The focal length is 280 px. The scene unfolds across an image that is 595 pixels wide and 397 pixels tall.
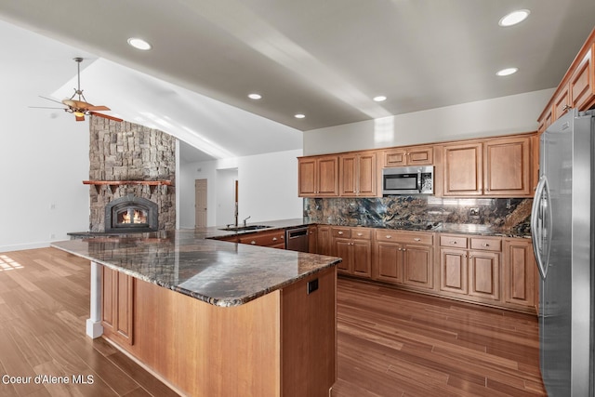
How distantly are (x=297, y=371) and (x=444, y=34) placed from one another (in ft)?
8.71

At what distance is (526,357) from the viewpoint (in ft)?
7.64

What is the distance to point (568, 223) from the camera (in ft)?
4.73

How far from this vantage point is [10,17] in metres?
2.12

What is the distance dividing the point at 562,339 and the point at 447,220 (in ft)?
8.94

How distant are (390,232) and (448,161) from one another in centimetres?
124

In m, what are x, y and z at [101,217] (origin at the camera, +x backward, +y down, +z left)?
(-8.09, 0.53, 5.56)

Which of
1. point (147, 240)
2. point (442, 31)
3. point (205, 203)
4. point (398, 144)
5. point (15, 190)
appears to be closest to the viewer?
point (442, 31)

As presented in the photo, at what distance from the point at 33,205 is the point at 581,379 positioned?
9.82m

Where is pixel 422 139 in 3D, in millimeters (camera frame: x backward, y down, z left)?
(-4277, -880, -1878)

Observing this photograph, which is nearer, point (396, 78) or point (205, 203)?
point (396, 78)

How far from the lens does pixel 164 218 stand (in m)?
8.85

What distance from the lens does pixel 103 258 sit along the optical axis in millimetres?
1878

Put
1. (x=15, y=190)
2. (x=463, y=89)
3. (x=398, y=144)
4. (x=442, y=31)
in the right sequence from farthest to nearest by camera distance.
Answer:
(x=15, y=190) > (x=398, y=144) > (x=463, y=89) > (x=442, y=31)

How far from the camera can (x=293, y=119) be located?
4.79m

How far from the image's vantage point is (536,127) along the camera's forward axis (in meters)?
3.51

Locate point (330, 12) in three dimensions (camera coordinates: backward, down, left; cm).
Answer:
(-200, -131, -23)

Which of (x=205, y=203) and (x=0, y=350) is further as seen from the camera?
(x=205, y=203)

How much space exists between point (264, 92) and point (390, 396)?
3299mm

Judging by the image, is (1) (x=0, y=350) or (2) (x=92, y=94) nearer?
(1) (x=0, y=350)

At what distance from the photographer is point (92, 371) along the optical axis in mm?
2152

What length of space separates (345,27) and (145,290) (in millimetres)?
2474

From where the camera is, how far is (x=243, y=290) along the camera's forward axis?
1.27 m
